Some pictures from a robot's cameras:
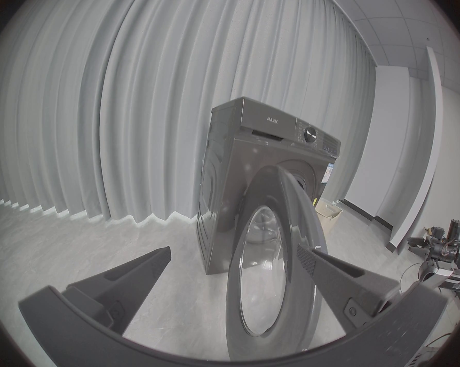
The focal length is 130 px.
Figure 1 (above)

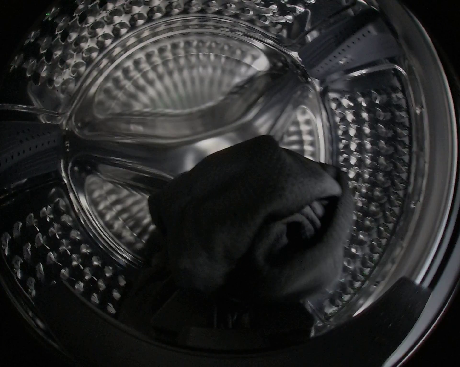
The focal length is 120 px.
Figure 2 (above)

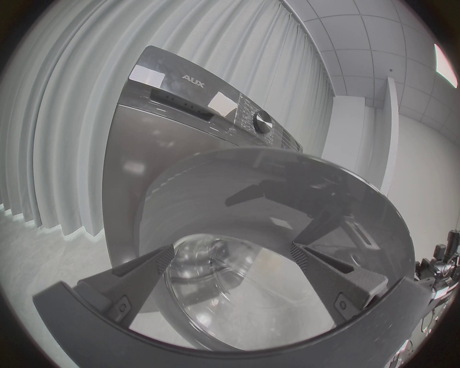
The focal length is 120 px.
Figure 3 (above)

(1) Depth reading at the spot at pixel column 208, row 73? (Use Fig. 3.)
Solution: 7.5 in.
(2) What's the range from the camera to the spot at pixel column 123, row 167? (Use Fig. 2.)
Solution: 5.0 in.
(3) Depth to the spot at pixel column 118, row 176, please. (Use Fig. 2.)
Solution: 5.1 in.
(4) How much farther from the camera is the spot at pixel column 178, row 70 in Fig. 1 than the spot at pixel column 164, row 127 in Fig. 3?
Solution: 15.5 in.
